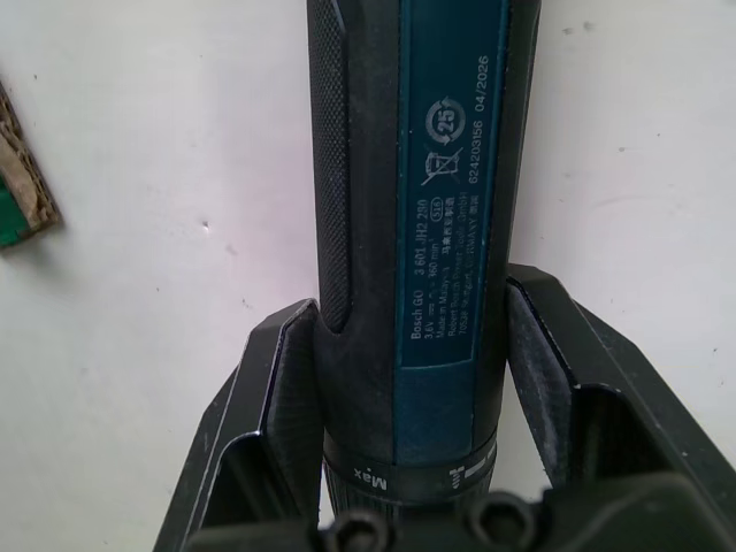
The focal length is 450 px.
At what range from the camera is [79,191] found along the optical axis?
0.107 m

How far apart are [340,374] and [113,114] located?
7.6cm

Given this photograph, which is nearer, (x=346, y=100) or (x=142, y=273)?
(x=346, y=100)

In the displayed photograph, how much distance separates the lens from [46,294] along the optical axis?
0.120 metres

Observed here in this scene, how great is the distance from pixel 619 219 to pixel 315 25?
0.254ft

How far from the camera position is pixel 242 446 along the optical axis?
0.202 ft

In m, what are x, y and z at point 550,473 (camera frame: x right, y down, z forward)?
(0.029, 0.032, 0.071)

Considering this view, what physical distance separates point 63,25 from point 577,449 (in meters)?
0.124

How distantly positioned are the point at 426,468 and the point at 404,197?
2.01 inches

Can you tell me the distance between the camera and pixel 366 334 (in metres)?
0.074

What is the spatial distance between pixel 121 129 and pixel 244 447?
78 millimetres

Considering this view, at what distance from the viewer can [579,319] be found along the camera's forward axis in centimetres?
7.0

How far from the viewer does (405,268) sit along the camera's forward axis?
2.72 inches

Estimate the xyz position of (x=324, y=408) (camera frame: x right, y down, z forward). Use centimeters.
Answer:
(-0.8, 2.6, 8.7)

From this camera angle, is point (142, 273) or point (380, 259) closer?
point (380, 259)

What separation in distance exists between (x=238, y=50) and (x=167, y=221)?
4.3 centimetres

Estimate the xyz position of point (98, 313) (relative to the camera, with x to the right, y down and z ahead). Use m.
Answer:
(-0.072, 0.011, 0.120)

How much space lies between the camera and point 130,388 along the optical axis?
5.10 inches

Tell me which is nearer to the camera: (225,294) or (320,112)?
(320,112)

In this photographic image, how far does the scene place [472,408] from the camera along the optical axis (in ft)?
0.267

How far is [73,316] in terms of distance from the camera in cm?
12.2
